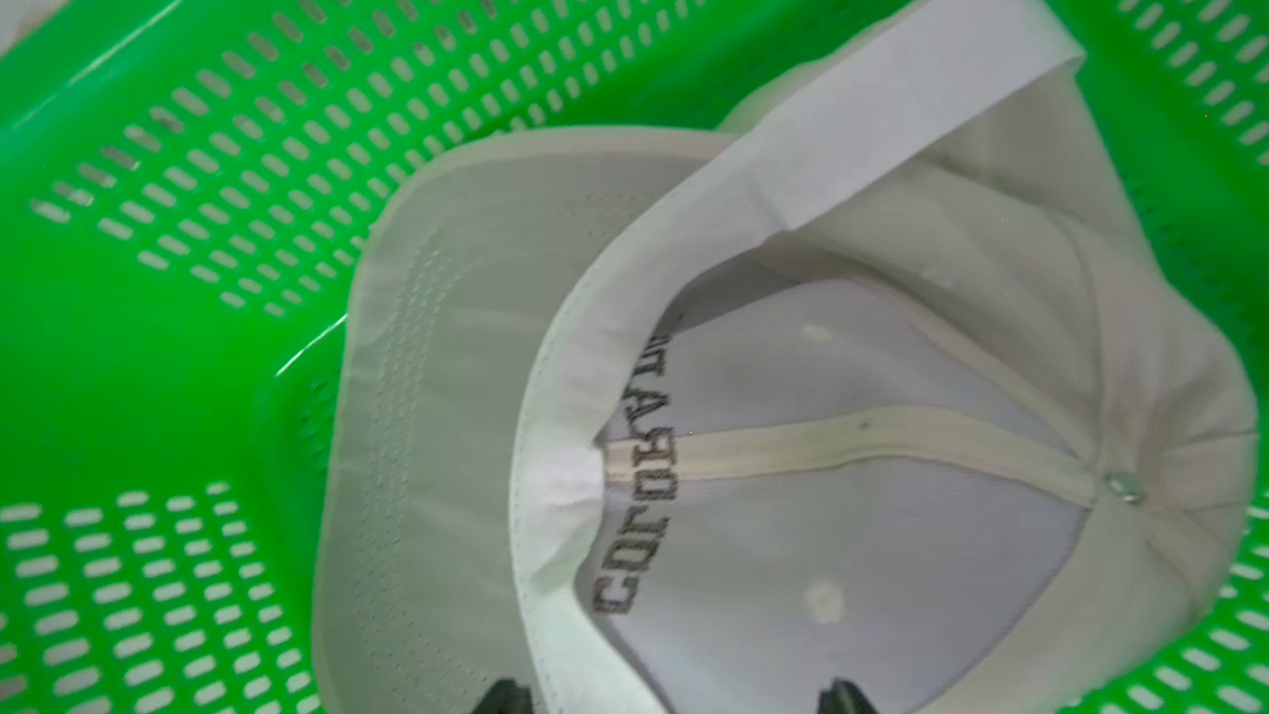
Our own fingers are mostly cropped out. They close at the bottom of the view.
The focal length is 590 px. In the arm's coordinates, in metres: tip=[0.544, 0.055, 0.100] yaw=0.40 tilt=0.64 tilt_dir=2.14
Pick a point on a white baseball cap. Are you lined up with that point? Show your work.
White baseball cap: at (816, 493)
Where the gripper would land if it went straight down: (691, 633)
Offset right in the image ≈ 0.030 m
Offset up in the image ≈ 0.033 m
Image right, in the arm's axes = (cos(yaw), sin(yaw)) = (cos(0.40), sin(0.40)) = (0.921, 0.389)
Image up, in the arm's axes = (-sin(yaw), cos(yaw)) = (-0.389, 0.921)
Move = offset right × image right + offset up × image up = 0.030 × (0.921, 0.389) + 0.033 × (-0.389, 0.921) = (0.015, 0.042) m
Target = tip + move = (0.544, 0.055) + (0.015, 0.042) = (0.559, 0.097) m
Length of the move = √(0.015² + 0.042²) = 0.045 m
Lined up (within 0.02 m)? 0.045 ≥ 0.02, so no
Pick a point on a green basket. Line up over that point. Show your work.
Green basket: at (94, 312)
Where the gripper would land if it went straight down: (691, 633)
Offset right in the image ≈ -0.160 m
Offset up in the image ≈ 0.076 m
Image right, in the arm's axes = (cos(yaw), sin(yaw)) = (cos(0.40), sin(0.40)) = (0.921, 0.389)
Image up, in the arm's axes = (-sin(yaw), cos(yaw)) = (-0.389, 0.921)
Move = offset right × image right + offset up × image up = -0.160 × (0.921, 0.389) + 0.076 × (-0.389, 0.921) = (-0.177, 0.008) m
Target = tip + move = (0.544, 0.055) + (-0.177, 0.008) = (0.367, 0.063) m
Length of the move = √((-0.177)² + 0.008²) = 0.177 m
Already lined up (within 0.02 m)? 0.177 ≥ 0.02, so no
